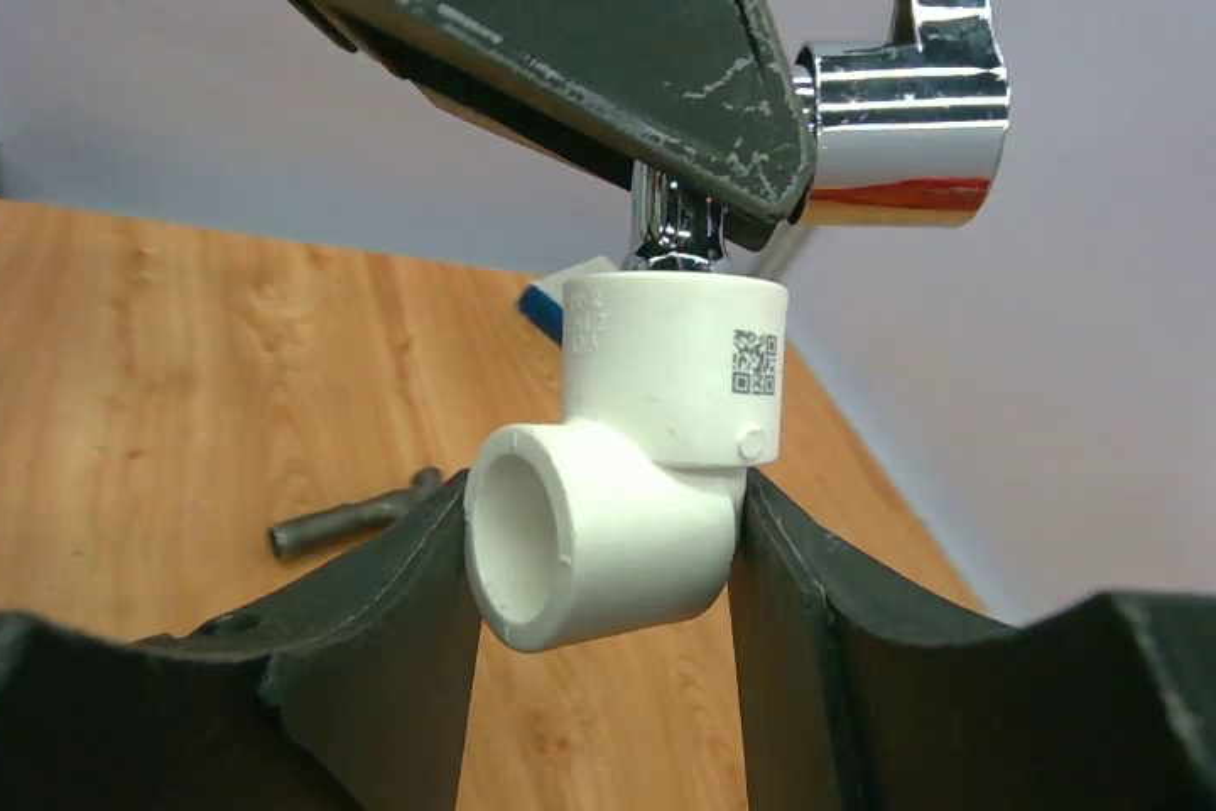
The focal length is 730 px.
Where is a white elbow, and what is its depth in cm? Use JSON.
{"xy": [647, 431], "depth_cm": 11.4}
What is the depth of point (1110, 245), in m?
0.58
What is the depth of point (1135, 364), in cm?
55.9
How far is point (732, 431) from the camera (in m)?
0.11
